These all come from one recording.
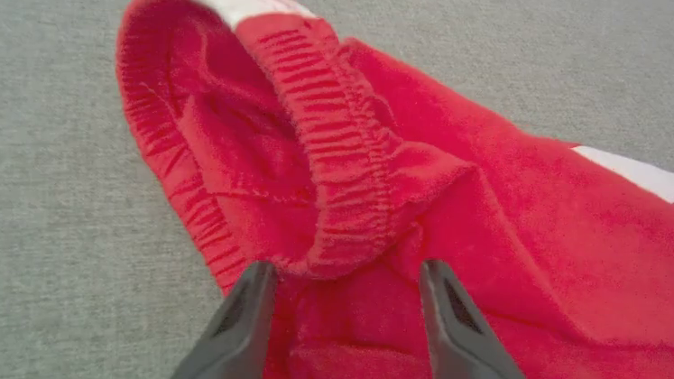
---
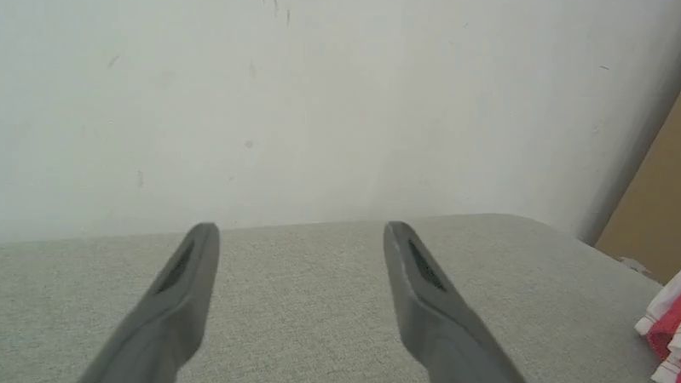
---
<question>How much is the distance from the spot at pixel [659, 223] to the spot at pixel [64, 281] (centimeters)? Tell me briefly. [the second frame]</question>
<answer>Straight line: 108.9 cm.</answer>
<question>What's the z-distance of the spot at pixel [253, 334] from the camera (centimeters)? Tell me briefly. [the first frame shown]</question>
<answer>It's 8.4 cm away.</answer>
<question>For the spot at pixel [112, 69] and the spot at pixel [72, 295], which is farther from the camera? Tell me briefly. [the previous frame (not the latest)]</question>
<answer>The spot at pixel [112, 69] is further away.</answer>
